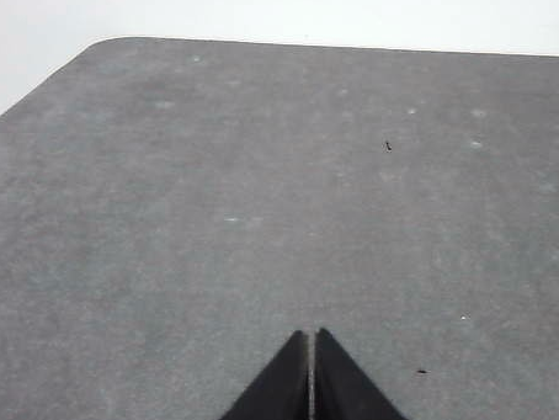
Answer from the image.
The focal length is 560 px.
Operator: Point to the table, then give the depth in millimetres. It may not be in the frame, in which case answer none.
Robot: (280, 224), 371 millimetres
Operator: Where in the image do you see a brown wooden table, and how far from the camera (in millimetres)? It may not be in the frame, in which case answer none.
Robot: none
